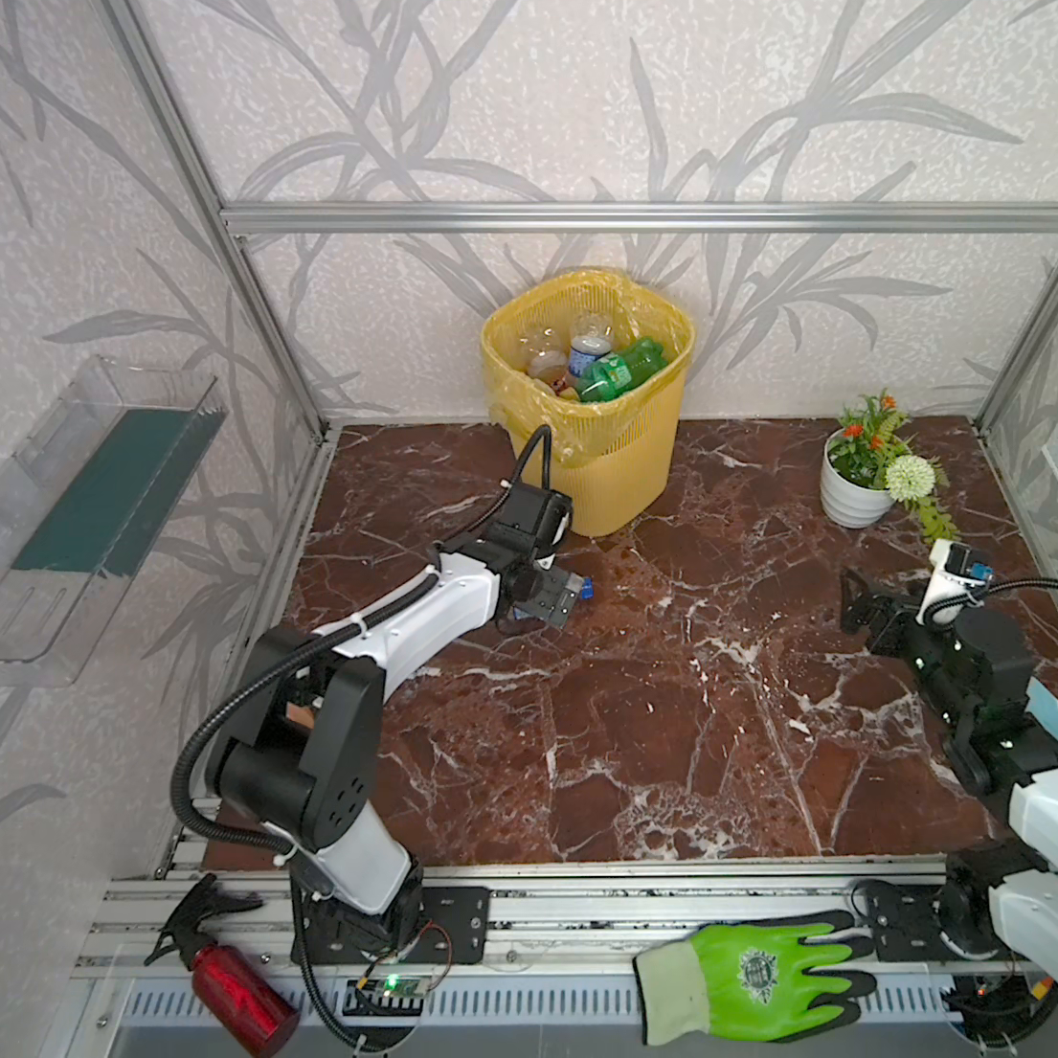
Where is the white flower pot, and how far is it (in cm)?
(854, 505), 102.9 cm
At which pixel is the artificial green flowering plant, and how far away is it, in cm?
(872, 450), 99.1 cm
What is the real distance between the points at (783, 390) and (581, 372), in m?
0.411
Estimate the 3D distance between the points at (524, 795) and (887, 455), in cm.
64.8
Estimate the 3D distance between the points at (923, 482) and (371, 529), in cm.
81.0
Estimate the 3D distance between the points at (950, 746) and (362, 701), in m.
0.505
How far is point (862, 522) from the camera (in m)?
1.072
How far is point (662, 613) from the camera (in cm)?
99.7
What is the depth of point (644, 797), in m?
0.837
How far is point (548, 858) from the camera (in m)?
0.799
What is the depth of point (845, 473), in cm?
104.6
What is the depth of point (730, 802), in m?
0.835
